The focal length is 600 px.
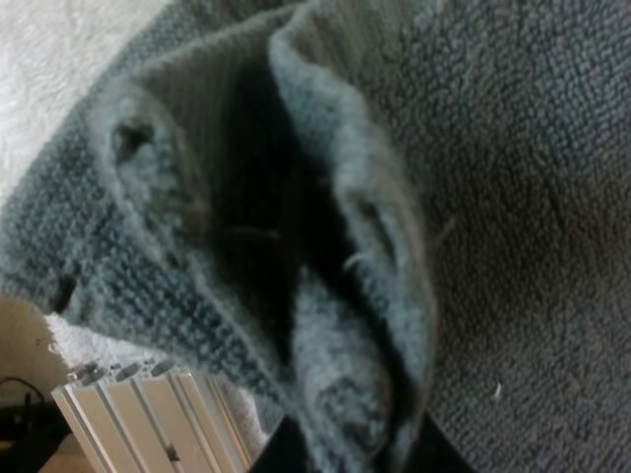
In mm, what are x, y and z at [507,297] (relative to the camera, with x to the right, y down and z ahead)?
(43, 12, 144)

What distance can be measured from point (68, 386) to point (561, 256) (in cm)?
19.9

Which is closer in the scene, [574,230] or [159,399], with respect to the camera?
[574,230]

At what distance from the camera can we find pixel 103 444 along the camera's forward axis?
10.11 inches

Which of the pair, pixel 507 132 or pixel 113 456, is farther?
pixel 113 456

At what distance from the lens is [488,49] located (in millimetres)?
127

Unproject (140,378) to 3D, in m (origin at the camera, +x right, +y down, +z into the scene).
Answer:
(-0.074, 0.052, 0.238)

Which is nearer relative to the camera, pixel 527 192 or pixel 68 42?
pixel 527 192

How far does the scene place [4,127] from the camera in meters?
0.203

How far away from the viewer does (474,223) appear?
14.0 cm

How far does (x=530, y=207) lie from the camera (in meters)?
0.138

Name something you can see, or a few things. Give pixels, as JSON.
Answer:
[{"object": "towel", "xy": [325, 226]}]

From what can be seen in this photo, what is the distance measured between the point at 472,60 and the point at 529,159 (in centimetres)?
2.6

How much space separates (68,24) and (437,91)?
12.0 cm

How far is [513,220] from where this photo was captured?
139 mm

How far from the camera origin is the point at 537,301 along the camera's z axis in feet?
0.473

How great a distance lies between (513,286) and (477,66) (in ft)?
0.169

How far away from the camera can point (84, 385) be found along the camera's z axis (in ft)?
0.803
